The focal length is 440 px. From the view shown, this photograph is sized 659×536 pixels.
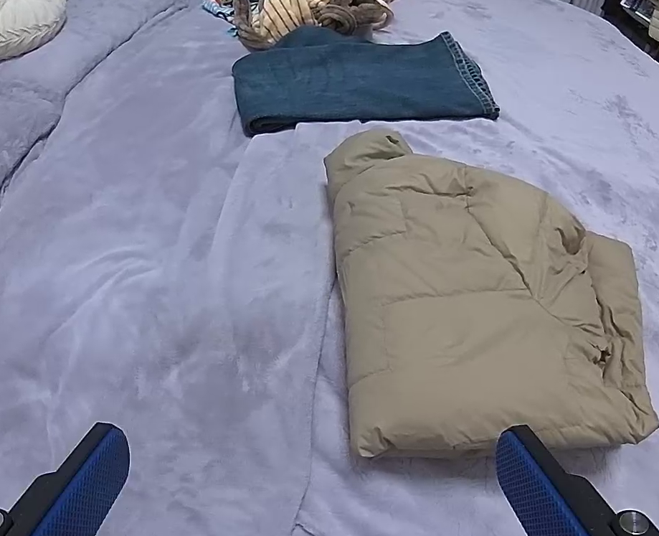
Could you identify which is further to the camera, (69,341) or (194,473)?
(69,341)

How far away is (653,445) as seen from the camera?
36.2 cm

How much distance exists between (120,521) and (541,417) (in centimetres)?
36.9

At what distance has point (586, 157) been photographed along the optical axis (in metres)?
0.658

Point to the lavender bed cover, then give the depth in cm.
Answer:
(135, 269), 48.7 cm

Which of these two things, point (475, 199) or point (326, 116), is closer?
point (475, 199)

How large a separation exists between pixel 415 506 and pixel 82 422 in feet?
1.073

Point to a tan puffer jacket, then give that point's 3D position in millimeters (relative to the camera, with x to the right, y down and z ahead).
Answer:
[478, 290], at (128, 18, 366)

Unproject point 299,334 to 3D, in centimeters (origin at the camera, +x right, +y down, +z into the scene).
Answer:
(-3.0, 6.8, 44.7)

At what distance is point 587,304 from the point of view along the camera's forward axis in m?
0.369

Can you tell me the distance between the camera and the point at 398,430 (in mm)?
320

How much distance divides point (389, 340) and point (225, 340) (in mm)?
172

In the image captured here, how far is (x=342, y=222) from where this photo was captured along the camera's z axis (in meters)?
0.475

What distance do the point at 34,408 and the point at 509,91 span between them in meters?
0.931

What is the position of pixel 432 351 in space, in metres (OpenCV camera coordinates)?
(0.082, 0.065, 0.340)

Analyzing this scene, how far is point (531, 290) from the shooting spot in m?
0.366

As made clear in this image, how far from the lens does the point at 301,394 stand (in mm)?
413

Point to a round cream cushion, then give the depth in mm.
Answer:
[3,11], 760 mm

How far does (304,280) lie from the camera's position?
1.607ft

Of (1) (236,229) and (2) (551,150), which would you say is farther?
(2) (551,150)
